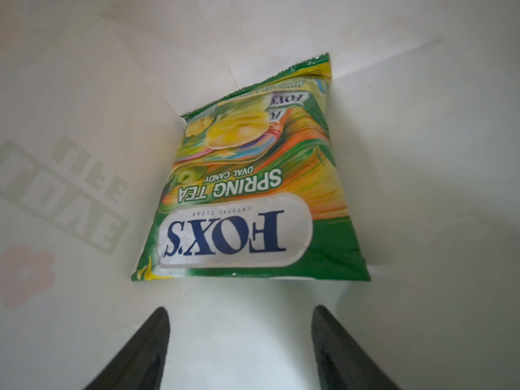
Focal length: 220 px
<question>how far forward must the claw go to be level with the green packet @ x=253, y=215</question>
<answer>Roughly 4.7 cm.</answer>
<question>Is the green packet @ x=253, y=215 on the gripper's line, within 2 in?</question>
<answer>yes</answer>
